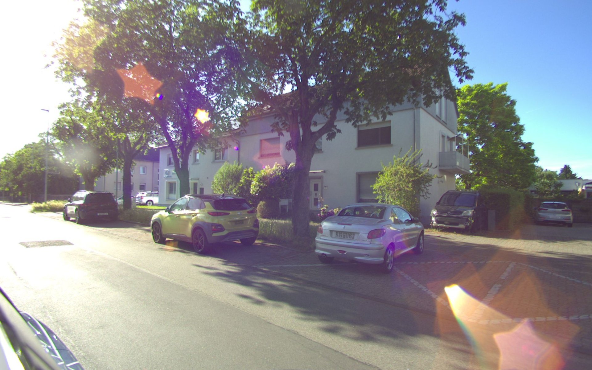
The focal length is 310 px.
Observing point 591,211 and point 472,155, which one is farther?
point 472,155

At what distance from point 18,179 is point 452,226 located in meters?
57.2

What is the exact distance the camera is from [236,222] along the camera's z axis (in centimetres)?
832

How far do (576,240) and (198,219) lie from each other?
12.8 metres

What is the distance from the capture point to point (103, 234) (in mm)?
11865

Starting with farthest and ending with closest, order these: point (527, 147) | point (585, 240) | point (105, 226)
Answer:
point (527, 147)
point (105, 226)
point (585, 240)

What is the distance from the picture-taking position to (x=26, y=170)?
158 feet

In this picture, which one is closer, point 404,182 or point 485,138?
point 404,182

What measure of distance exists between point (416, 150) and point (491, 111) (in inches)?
623

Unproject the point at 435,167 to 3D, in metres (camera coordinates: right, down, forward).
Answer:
(7.11, -0.78, 15.14)

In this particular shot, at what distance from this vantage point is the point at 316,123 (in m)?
10.1

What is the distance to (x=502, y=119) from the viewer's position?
2545cm

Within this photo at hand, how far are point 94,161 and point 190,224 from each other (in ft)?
61.0

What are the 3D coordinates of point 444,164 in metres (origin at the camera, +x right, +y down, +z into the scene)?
(9.26, -1.15, 18.61)

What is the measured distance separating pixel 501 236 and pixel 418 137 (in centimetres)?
613

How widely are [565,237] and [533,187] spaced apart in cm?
2610

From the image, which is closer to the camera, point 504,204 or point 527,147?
point 504,204

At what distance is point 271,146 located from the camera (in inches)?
894

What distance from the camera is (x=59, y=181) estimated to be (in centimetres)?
4701

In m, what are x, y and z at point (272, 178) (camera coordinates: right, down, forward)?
(-1.19, -0.30, 18.89)

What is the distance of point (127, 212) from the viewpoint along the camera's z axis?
18226mm

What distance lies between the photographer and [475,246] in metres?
9.36

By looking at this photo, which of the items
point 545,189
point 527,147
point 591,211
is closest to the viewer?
point 591,211
